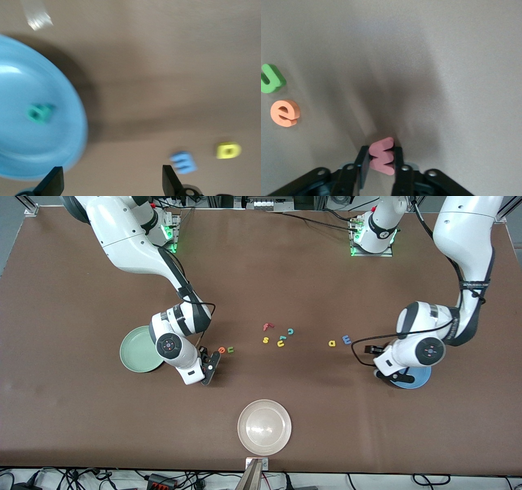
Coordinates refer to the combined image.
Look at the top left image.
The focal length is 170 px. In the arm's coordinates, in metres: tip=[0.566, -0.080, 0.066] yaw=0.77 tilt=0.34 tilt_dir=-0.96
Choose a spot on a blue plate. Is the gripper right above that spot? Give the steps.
Blue plate: pixel (11, 142)
Going straight down, the gripper lands at: (119, 128)
Error right in the image ≈ -0.160 m
Error up in the image ≈ -0.023 m
Image right, in the arm's axes = (cos(yaw), sin(yaw)) = (cos(0.77), sin(0.77)) = (0.718, 0.696)
Image up, in the arm's axes = (-sin(yaw), cos(yaw)) = (-0.696, 0.718)
Move = error right × image right + error up × image up = -0.160 × (0.718, 0.696) + (-0.023) × (-0.696, 0.718) = (-0.099, -0.128) m
New position = tip + move = (0.566, -0.080) + (-0.099, -0.128) = (0.467, -0.208) m
Distance to move = √((-0.099)² + (-0.128)²) = 0.162 m
Lined up (within 0.02 m)? 0.162 ≥ 0.02, so no
